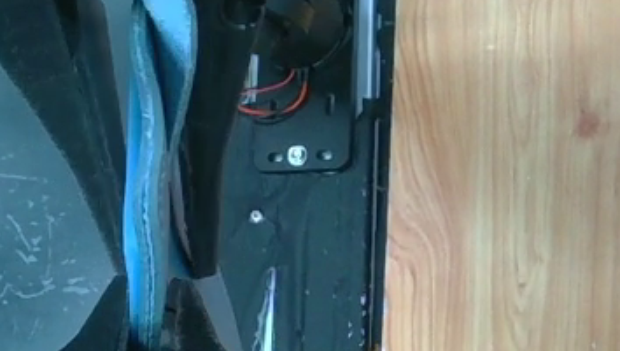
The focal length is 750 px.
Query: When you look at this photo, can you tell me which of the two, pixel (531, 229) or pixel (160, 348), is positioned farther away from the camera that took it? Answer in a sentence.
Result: For pixel (531, 229) versus pixel (160, 348), the deeper object is pixel (531, 229).
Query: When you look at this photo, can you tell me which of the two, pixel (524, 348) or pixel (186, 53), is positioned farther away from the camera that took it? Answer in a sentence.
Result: For pixel (524, 348) versus pixel (186, 53), the deeper object is pixel (524, 348).
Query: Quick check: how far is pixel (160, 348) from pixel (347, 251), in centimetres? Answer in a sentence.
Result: The straight-line distance between pixel (160, 348) and pixel (347, 251) is 39.8 centimetres.
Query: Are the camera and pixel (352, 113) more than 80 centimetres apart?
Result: no
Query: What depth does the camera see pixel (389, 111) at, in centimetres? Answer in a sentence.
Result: Judging by eye, pixel (389, 111) is 51.5 centimetres from the camera.
